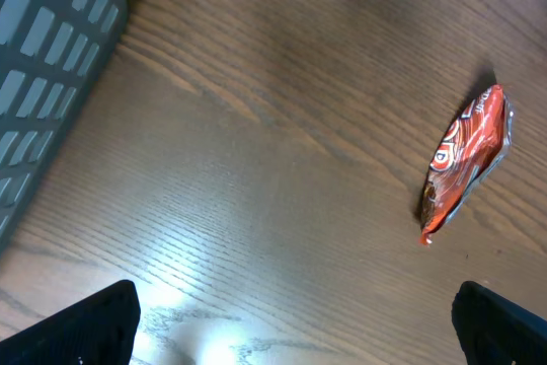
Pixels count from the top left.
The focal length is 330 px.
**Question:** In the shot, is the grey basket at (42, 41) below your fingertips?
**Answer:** No.

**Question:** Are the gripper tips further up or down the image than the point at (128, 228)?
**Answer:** Down.

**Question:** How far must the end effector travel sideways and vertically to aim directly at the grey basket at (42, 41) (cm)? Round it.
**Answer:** Left by 14 cm, up by 6 cm.

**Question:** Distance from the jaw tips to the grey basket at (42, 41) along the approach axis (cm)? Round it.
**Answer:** About 13 cm.

